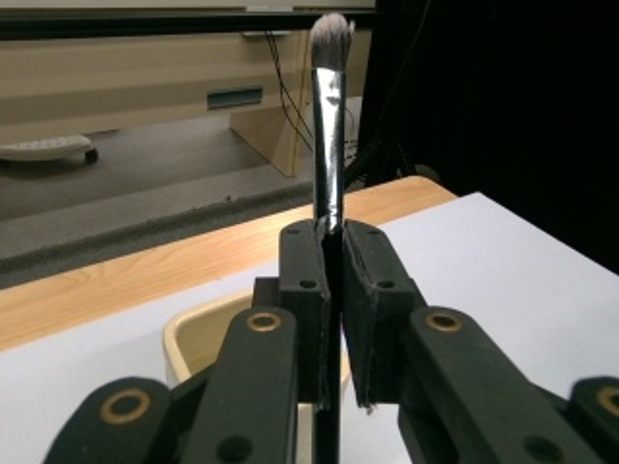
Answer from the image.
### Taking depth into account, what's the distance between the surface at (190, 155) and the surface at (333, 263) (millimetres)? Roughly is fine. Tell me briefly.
roughly 1875 mm

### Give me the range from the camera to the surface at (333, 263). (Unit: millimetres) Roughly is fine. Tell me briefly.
Somewhere near 101 mm.

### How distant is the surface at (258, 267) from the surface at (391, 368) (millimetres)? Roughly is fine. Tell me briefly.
Best guess: 344 mm.

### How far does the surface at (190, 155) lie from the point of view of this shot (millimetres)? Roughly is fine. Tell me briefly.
It's about 1862 mm away.

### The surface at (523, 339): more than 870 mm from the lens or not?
No

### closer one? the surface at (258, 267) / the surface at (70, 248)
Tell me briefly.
The surface at (258, 267) is the nearer one.

